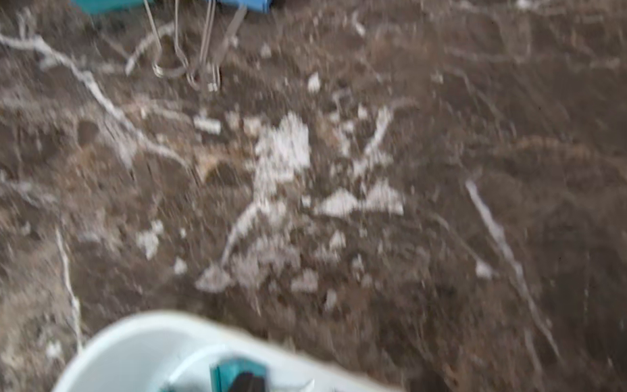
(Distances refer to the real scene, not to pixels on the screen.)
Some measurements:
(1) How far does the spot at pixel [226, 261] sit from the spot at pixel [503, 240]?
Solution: around 0.146 meters
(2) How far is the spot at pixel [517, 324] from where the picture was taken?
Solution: around 0.221 meters
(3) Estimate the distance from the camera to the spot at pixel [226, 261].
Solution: around 0.256 meters
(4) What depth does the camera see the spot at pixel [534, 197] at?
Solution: around 0.227 meters
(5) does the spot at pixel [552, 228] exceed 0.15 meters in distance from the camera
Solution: yes
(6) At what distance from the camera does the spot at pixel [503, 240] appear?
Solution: around 0.227 meters
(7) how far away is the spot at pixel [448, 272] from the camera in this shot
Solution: around 0.230 meters
